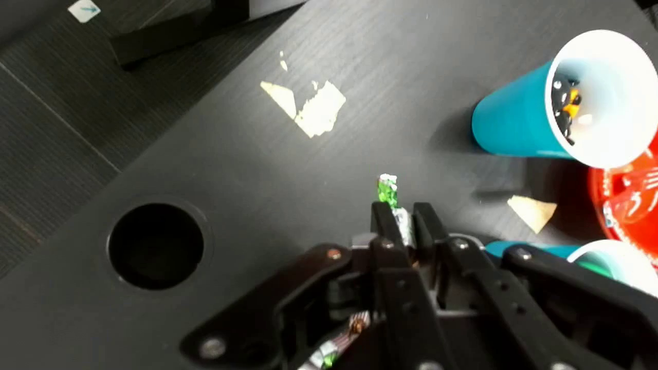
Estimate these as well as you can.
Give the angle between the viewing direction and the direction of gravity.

13°

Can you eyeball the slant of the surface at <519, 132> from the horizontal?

80°

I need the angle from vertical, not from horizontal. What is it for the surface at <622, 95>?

12°

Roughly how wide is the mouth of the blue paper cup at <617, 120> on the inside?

3.5 inches

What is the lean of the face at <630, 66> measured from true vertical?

12°

